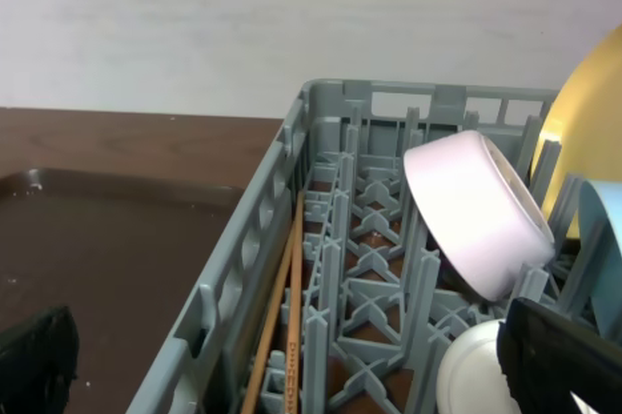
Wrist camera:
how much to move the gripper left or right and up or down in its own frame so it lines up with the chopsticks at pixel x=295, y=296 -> 0.3 in to the right, 5.1 in down
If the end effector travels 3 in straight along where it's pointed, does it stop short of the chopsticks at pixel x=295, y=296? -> yes
